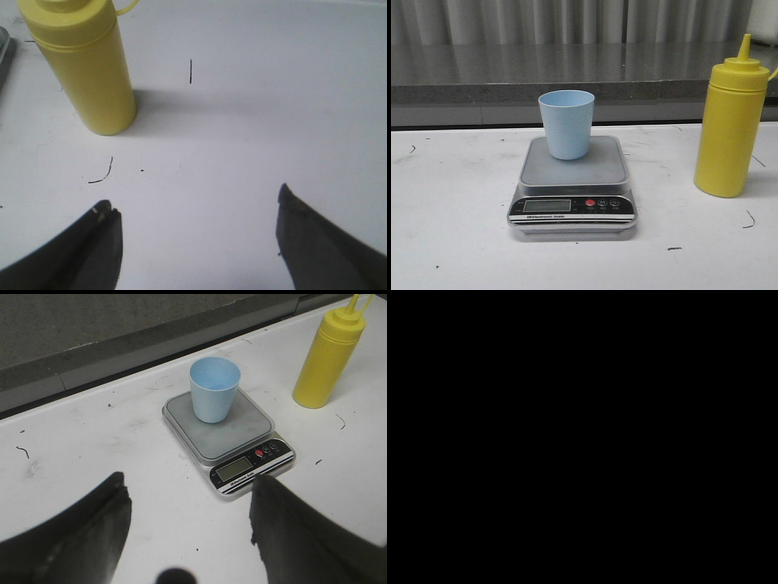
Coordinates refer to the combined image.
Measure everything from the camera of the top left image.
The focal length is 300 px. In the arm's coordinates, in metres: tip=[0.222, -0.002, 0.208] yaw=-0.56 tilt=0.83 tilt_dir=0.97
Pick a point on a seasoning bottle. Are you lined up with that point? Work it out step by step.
Seasoning bottle: at (85, 69)
Spot straight below the gripper: (190, 263)
Gap right in the picture ≈ -0.083 m
Gap up in the picture ≈ 0.129 m
Picture right, in the arm's axes = (cos(yaw), sin(yaw)) = (cos(-0.56), sin(-0.56)) = (0.847, -0.531)
Picture up, in the arm's axes = (-sin(yaw), cos(yaw)) = (0.531, 0.847)
Move = gap right × picture right + gap up × picture up = -0.083 × (0.847, -0.531) + 0.129 × (0.531, 0.847) = (-0.002, 0.153) m
Target = tip + move = (0.222, -0.002) + (-0.002, 0.153) = (0.220, 0.151) m
Distance to move = √((-0.002)² + 0.153²) = 0.153 m
Lined up (within 0.02 m)? 0.153 ≥ 0.02, so no
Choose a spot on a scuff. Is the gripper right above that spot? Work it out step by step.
Scuff: at (110, 169)
Spot straight below the gripper: (190, 263)
Gap right in the picture ≈ -0.089 m
Gap up in the picture ≈ 0.095 m
Picture right, in the arm's axes = (cos(yaw), sin(yaw)) = (cos(-0.56), sin(-0.56)) = (0.847, -0.531)
Picture up, in the arm's axes = (-sin(yaw), cos(yaw)) = (0.531, 0.847)
Move = gap right × picture right + gap up × picture up = -0.089 × (0.847, -0.531) + 0.095 × (0.531, 0.847) = (-0.025, 0.128) m
Target = tip + move = (0.222, -0.002) + (-0.025, 0.128) = (0.197, 0.126) m
Distance to move = √((-0.025)² + 0.128²) = 0.130 m
Lined up (within 0.02 m)? 0.130 ≥ 0.02, so no
